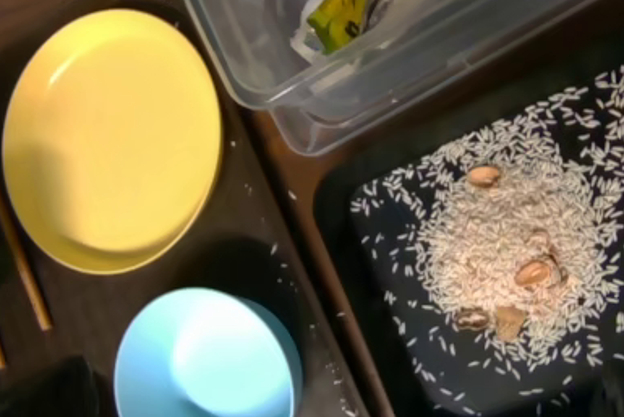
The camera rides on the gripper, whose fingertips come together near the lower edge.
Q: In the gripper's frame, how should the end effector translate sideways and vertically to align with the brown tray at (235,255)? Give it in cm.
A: Left 7.0 centimetres, then down 10.3 centimetres
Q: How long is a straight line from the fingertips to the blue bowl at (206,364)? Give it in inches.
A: 11.1 inches
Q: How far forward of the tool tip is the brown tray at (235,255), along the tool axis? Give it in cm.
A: 23.7 centimetres
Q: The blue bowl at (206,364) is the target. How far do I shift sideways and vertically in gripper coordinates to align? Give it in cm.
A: Left 8.9 centimetres, then down 17.0 centimetres
